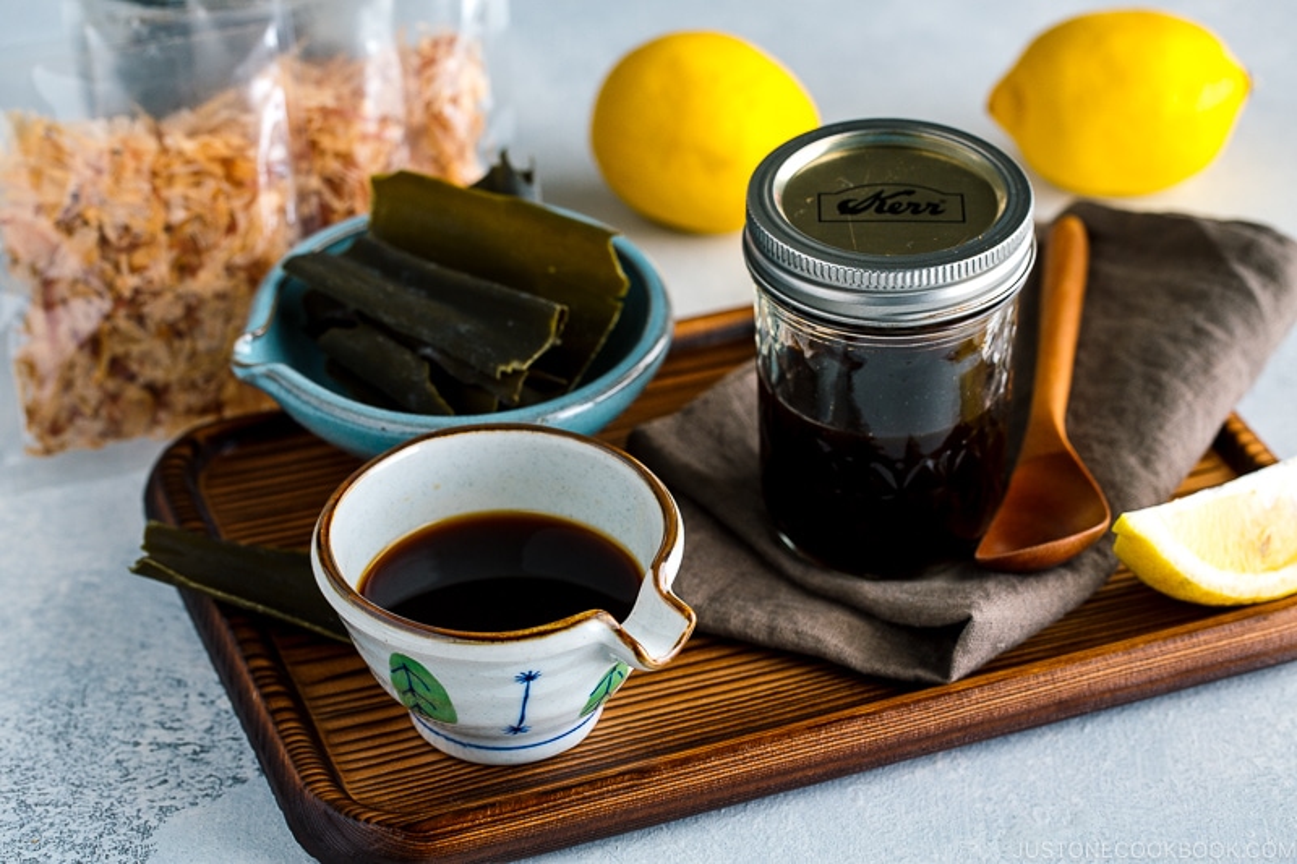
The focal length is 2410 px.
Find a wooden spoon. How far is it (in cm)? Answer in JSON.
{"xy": [1049, 456], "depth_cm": 68.9}
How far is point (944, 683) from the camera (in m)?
0.627
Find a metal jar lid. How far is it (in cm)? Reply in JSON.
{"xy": [889, 224], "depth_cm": 61.9}
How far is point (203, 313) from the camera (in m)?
0.744
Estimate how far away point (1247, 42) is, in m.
0.976
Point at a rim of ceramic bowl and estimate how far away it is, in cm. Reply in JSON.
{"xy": [419, 422], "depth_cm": 66.0}
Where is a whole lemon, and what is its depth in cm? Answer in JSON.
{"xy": [1121, 101], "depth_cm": 81.0}
